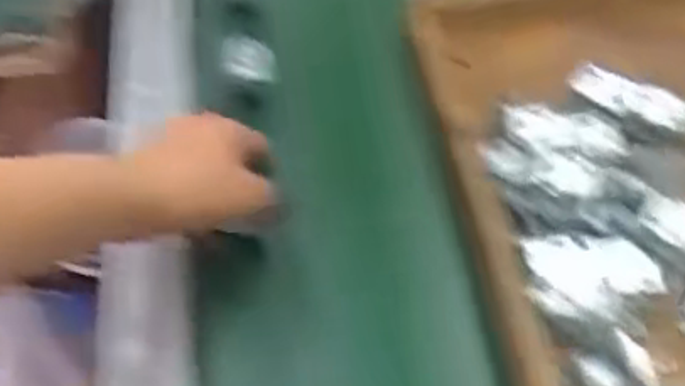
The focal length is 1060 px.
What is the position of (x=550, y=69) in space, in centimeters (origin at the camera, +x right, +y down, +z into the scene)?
(15.7, -9.3, 80.7)

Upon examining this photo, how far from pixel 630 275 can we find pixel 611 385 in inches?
2.95

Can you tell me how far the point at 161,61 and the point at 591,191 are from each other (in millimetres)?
525

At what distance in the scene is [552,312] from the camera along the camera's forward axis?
0.580 m

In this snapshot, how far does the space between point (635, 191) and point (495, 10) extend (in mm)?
206

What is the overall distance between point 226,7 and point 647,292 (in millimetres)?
392

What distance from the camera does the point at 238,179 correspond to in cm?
60.3

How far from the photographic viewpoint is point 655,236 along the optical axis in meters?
0.636

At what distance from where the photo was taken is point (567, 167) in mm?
642

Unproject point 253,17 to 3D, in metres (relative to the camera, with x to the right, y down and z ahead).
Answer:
(-0.070, -0.139, 0.830)

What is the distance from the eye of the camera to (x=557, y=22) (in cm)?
78.6

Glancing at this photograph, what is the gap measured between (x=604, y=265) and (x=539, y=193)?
5.5 cm

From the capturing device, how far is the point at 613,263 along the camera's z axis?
0.619 meters

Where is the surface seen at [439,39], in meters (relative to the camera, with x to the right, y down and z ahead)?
(0.074, -0.117, 0.806)

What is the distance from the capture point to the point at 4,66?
29.46 inches

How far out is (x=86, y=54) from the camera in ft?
3.416

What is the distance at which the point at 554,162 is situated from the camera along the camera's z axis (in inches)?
25.56

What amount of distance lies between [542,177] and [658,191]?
80mm
